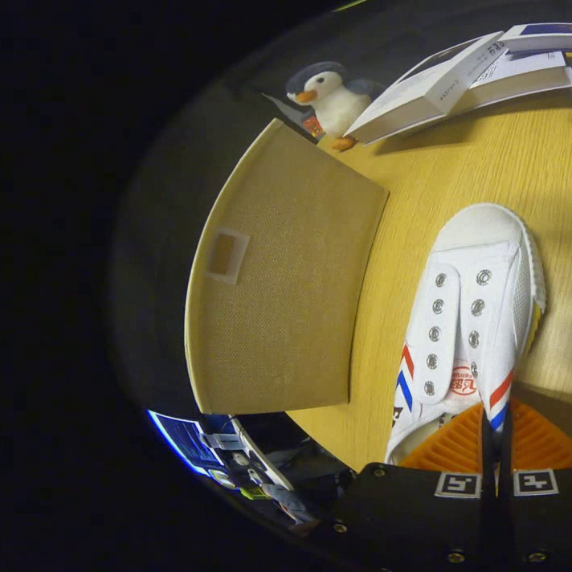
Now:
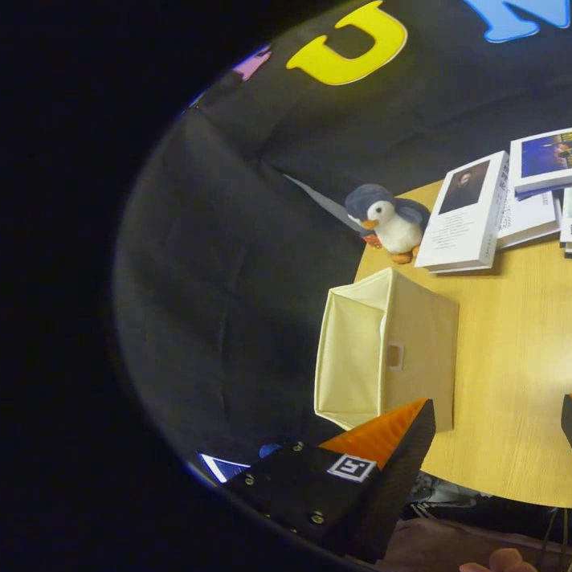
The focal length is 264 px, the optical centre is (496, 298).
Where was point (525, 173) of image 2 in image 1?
[524, 33]
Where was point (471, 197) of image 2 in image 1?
[443, 59]
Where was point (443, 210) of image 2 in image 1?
[403, 79]
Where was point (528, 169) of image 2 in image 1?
[530, 32]
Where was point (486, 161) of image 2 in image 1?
[477, 39]
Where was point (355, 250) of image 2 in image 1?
hidden
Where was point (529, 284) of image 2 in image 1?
[509, 152]
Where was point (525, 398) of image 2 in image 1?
hidden
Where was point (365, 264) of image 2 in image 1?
hidden
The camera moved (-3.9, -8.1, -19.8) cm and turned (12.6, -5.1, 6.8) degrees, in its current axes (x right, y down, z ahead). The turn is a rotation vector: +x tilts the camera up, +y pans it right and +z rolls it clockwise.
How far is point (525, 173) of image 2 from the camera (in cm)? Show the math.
Same point in image 1: (524, 33)
Lens distortion: too large to triangulate
Depth ≈ 40.7 cm
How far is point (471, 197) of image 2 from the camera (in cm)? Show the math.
Same point in image 1: (443, 59)
Lens distortion: too large to triangulate
Depth ≈ 46.9 cm
